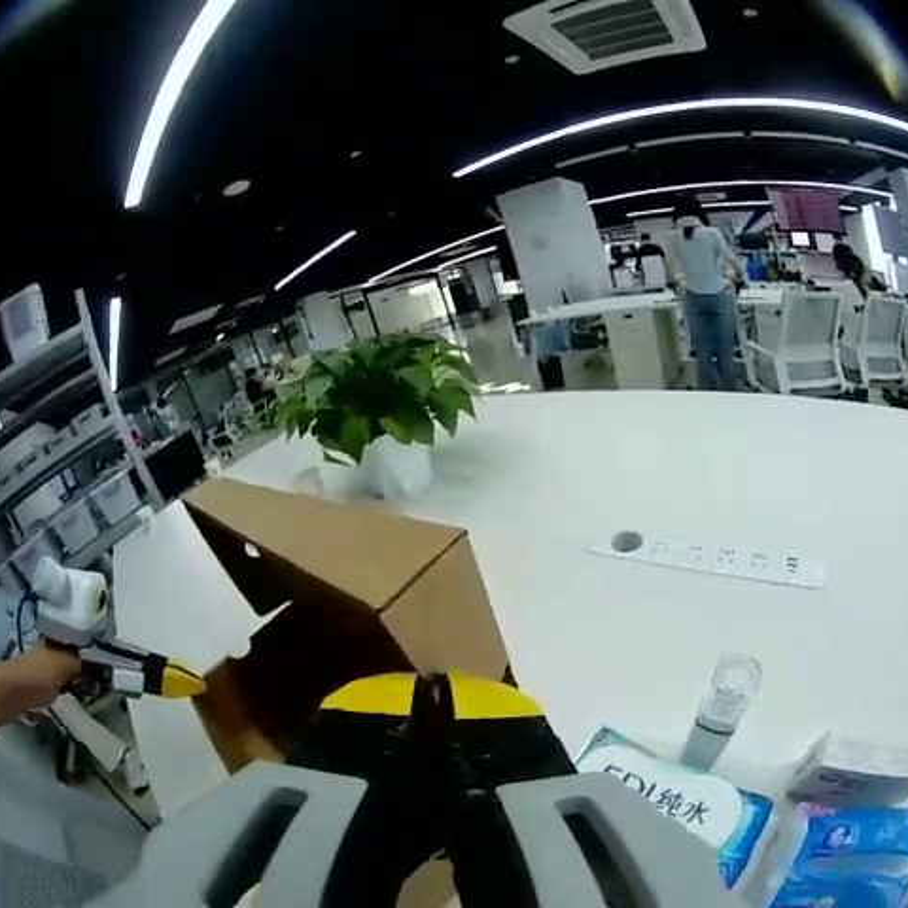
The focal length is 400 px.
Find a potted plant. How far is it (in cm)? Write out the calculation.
Position in the image: (373, 398)
Edge pixels: (318, 354), (434, 433)
Size in pixels = sqrt((434 - 318)**2 + (433 - 354)**2) = 140 px
True size ~ 24.2 cm
Depth = focal length * true size / size in pixels = 400 * 24.2 / 140 = 69.1 cm
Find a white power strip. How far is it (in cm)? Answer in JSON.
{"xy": [627, 547], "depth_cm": 43.6}
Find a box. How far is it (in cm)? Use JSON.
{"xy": [383, 591], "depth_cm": 9.8}
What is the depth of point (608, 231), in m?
4.731
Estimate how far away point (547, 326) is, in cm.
378.0
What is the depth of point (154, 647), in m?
0.526
